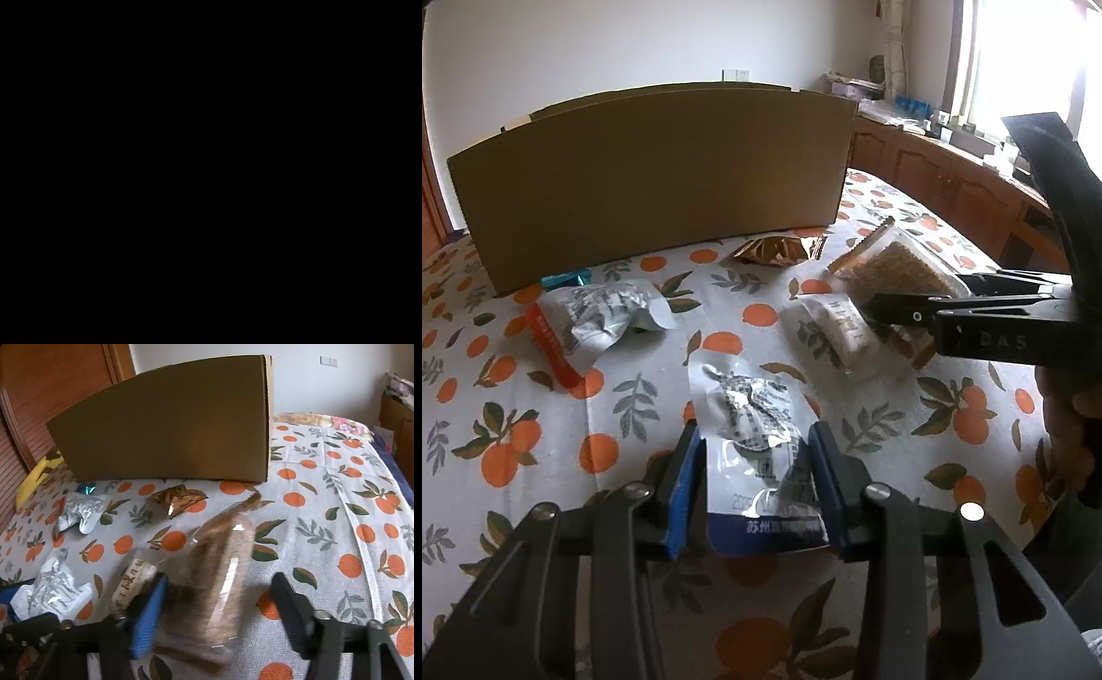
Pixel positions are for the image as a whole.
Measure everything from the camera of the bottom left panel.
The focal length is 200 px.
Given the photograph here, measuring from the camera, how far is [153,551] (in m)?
0.15

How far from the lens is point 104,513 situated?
203mm

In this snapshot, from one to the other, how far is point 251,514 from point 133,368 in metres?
2.31

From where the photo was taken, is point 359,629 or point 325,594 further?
point 325,594

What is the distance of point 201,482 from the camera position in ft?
0.68

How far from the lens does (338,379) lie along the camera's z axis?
1194mm

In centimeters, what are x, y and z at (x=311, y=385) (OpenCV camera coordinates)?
(93.8, -120.3, 135.9)

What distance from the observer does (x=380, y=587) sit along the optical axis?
91mm

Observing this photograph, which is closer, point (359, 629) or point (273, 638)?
point (359, 629)

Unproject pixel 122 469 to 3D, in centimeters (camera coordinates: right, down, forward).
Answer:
(-10.9, -5.5, 23.3)

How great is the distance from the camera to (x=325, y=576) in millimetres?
111

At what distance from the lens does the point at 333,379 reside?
121.7cm

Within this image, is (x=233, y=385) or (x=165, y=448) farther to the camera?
(x=165, y=448)

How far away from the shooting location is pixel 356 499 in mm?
154

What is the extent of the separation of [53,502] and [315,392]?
2.03 meters

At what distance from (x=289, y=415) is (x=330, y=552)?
1125 millimetres

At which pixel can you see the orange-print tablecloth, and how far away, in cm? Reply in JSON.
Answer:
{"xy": [336, 513], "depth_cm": 14.7}

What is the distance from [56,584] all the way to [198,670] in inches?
4.94
